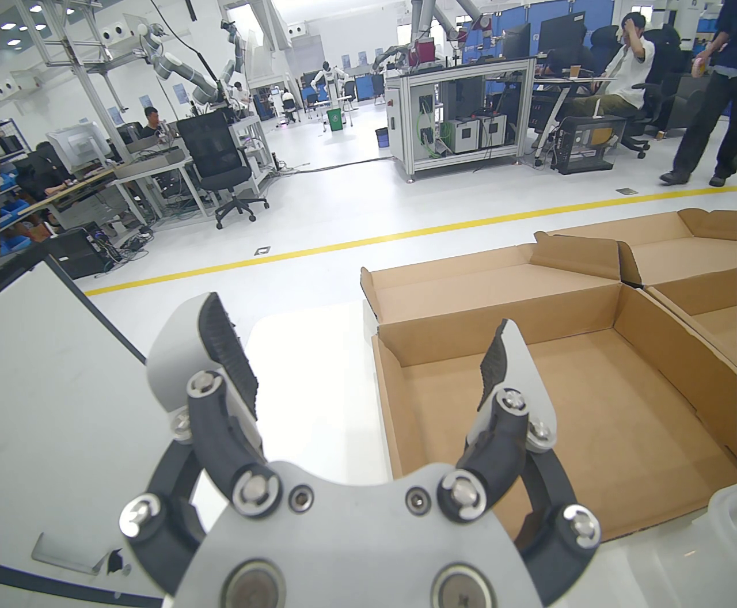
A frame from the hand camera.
Tell me if the surface at [567, 220] is nearer to the camera than 400 cm.
A: No B: Yes
B: Yes
Compare the depth of the surface at [187, 437] and the surface at [158, 211]; which is closer to the camera?
A: the surface at [158, 211] B: the surface at [187, 437]
B: the surface at [187, 437]
What's the range from the camera to the surface at [193, 392]?
A: 3 cm B: 8 cm C: 5 cm D: 12 cm
B: 8 cm
